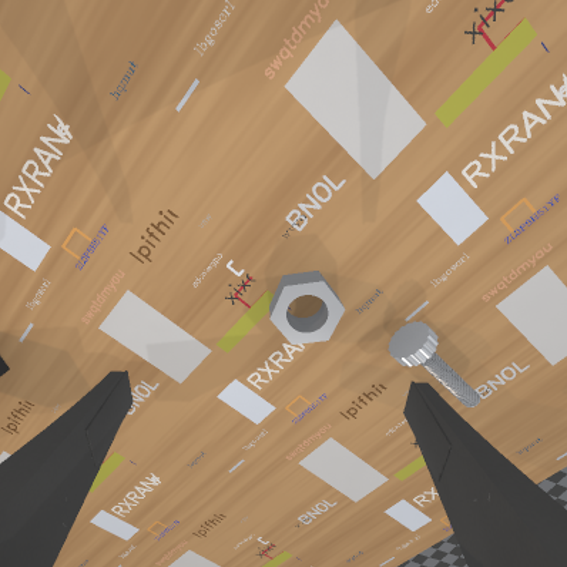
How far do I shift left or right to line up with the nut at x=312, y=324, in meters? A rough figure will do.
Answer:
Best guess: 0.02m right.
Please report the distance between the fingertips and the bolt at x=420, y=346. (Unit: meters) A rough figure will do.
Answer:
I estimate 0.08m.
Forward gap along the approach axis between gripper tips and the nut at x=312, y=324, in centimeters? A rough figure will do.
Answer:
Around 5cm to go.
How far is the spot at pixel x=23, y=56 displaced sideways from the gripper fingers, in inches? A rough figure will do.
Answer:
Estimate: 4in left.
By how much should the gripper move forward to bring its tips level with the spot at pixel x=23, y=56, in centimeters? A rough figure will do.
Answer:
About 6cm along the axis.
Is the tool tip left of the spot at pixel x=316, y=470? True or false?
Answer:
true
